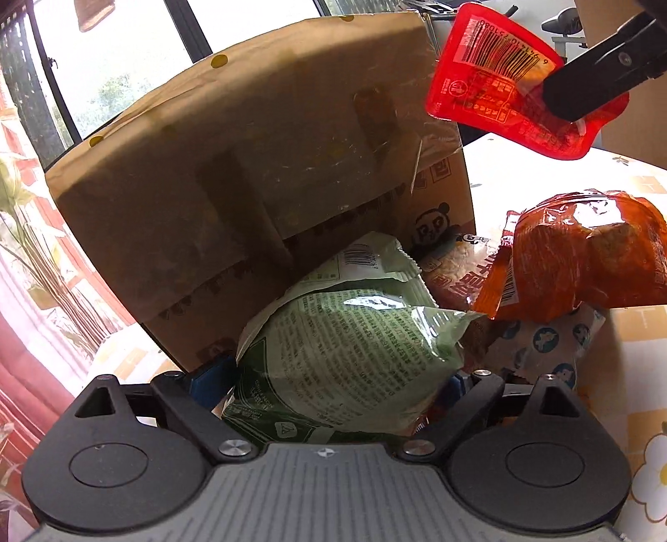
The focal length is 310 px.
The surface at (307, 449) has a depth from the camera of 2.4 in.
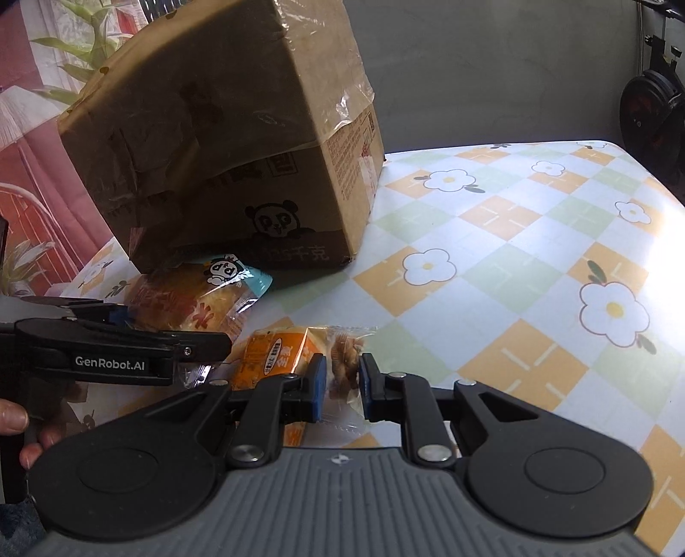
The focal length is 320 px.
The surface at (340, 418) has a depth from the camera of 5.5 in.
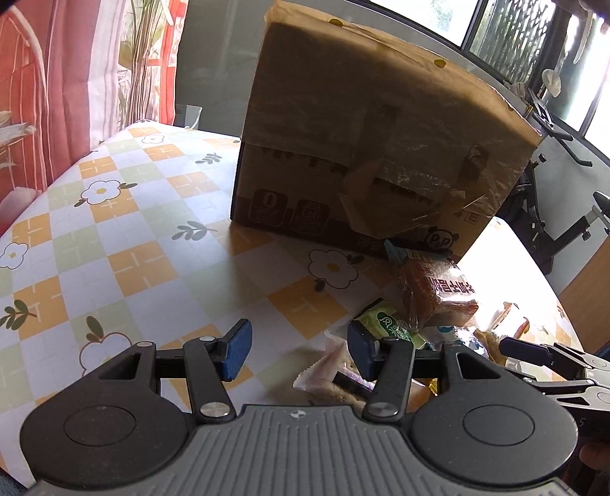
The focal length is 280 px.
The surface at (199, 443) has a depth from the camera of 1.9 in.
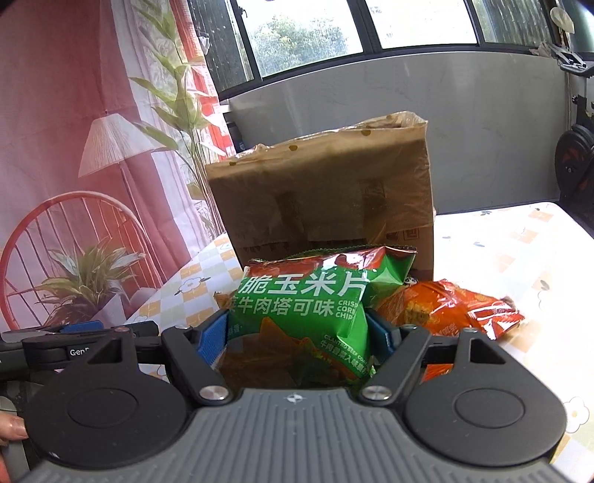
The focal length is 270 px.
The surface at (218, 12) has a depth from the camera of 52.7 in.
